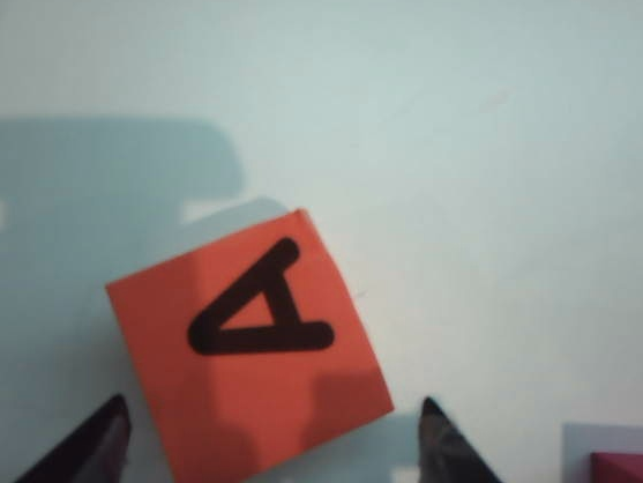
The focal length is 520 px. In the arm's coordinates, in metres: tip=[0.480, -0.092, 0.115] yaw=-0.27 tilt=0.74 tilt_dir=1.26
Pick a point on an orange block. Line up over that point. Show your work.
Orange block: at (255, 361)
Spot straight below the gripper: (275, 404)
Error right in the image ≈ -0.005 m
Error up in the image ≈ 0.009 m
Image right, in the arm's axes = (cos(yaw), sin(yaw)) = (cos(-0.27), sin(-0.27)) = (0.964, -0.267)
Image up, in the arm's axes = (-sin(yaw), cos(yaw)) = (0.267, 0.964)
Move = error right · image right + error up · image up = -0.005 · (0.964, -0.267) + 0.009 · (0.267, 0.964) = (-0.002, 0.010) m
Target = tip + move = (0.480, -0.092) + (-0.002, 0.010) = (0.478, -0.082) m
Distance to move = √((-0.002)² + 0.010²) = 0.010 m
Lined up before moving (within 0.02 m)? 0.010 < 0.02, so yes
